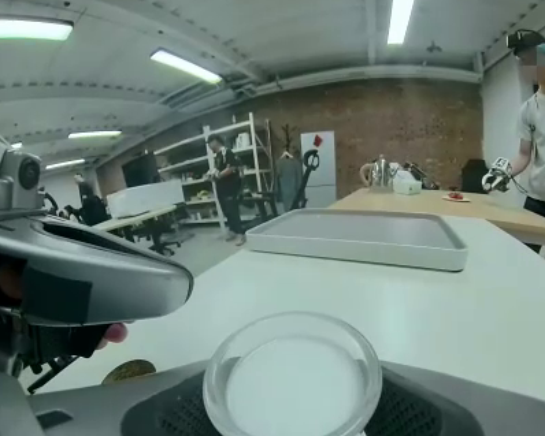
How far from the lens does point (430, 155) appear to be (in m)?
2.911

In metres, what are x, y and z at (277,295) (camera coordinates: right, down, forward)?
(0.005, 0.094, 0.238)

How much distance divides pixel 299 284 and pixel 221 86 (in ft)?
14.021

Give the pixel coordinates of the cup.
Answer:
(292,388)

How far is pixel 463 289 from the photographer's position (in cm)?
18.4

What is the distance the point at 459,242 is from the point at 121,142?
7842mm

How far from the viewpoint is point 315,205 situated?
3464 mm

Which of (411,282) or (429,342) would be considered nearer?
(429,342)

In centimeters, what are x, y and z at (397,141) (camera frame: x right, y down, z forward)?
(206.1, -138.2, 312.7)

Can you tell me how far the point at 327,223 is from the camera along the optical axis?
1.552 ft

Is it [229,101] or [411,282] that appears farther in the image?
[229,101]

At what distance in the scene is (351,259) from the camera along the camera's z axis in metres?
0.301

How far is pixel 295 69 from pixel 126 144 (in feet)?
17.210

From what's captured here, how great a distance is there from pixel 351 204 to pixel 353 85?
3462 mm

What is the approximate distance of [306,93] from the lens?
362.7 cm

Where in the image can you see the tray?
(356, 237)

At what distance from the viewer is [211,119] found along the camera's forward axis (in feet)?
14.931

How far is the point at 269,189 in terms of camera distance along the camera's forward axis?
4182 mm

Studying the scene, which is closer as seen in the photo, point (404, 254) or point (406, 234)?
point (404, 254)
